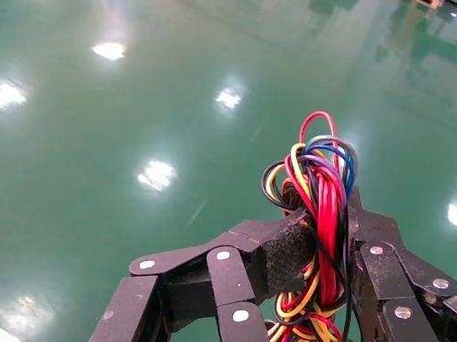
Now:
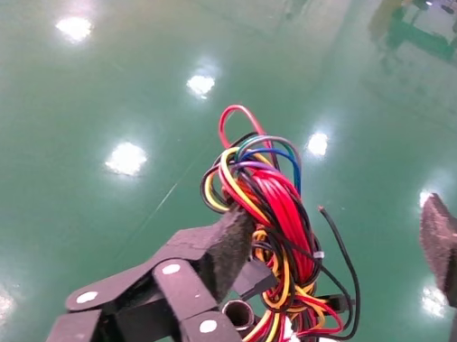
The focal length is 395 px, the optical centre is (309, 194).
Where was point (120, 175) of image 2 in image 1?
[153, 193]
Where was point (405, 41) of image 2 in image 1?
[429, 53]
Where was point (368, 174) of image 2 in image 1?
[394, 188]
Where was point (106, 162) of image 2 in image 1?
[139, 181]
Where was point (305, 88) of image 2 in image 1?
[330, 104]
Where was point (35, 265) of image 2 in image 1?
[74, 279]
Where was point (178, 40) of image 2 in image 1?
[207, 60]
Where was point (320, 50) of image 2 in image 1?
[344, 65]
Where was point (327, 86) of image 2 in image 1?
[352, 100]
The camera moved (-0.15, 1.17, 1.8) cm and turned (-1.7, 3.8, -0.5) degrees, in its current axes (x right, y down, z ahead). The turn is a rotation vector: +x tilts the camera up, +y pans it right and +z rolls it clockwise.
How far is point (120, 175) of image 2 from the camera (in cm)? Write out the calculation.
In image 1: (153, 193)
Lens distortion: small
Corrected for the turn = (153, 193) rotated by (1.7, -3.8, 0.5) degrees = (122, 180)
Shift in y = 180 - 175 = 5 px, too small to triangulate
Depth by eye ≈ 140.1 cm
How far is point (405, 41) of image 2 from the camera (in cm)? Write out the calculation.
In image 1: (429, 53)
Lens distortion: small
Corrected for the turn = (429, 53) rotated by (1.7, -3.8, 0.5) degrees = (403, 43)
Shift in x = 403 - 405 = -2 px, too small to triangulate
Depth by eye ≈ 312.7 cm
